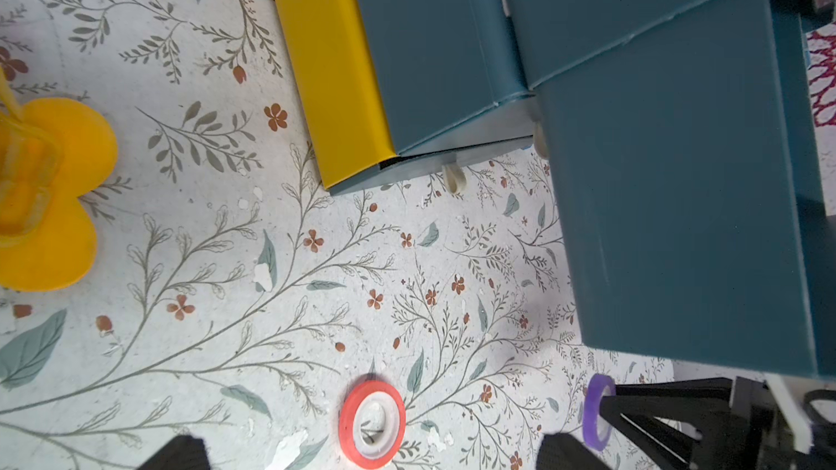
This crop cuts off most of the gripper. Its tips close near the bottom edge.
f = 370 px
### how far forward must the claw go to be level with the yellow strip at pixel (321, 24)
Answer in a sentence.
I'd say 17.8 centimeters.

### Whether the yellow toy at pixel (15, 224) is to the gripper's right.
nope

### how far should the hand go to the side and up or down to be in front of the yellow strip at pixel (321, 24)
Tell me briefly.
3.4 centimeters left and 9.7 centimeters up in the gripper frame.

